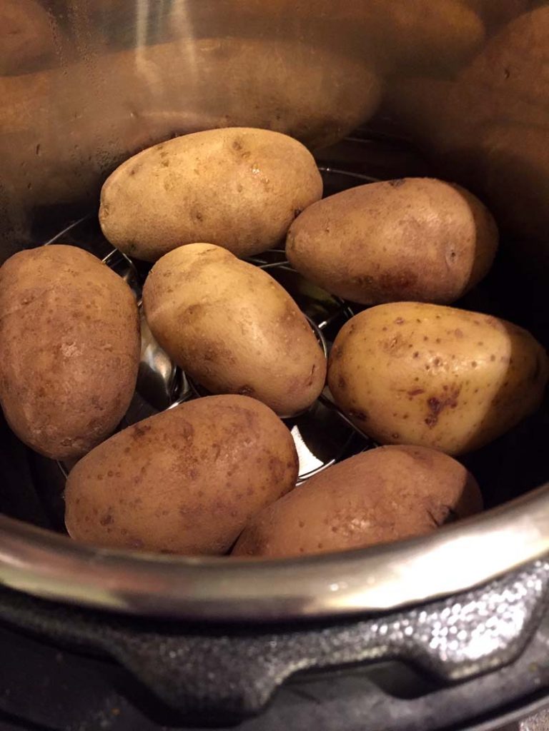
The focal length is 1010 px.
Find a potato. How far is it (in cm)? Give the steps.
Location: (364, 504)
Edge pixels: (239, 539), (472, 477)
Size in pixels = √((472 − 239)² + (539 − 477)²) = 241 px
True size ≈ 8.8 cm
Depth = focal length × true size ÷ size in pixels = 1010 × 8.8 ÷ 241 = 36.9 cm
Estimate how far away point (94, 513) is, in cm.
38.0
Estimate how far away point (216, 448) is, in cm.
38.4
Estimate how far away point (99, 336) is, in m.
0.414
